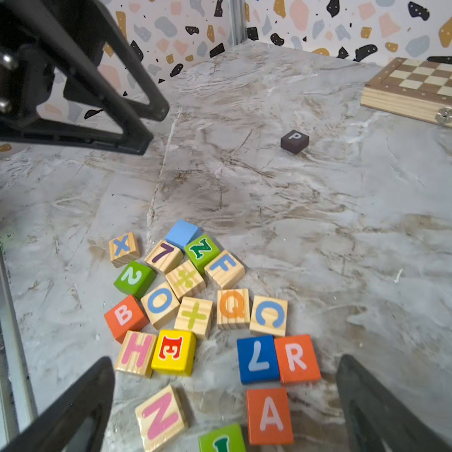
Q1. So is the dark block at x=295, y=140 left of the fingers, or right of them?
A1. Right.

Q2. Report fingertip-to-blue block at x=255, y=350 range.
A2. 11.6 cm.

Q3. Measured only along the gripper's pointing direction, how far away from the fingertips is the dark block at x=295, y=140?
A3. 31.7 cm.

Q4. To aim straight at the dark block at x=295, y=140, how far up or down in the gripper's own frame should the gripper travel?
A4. Up 2.6 cm.

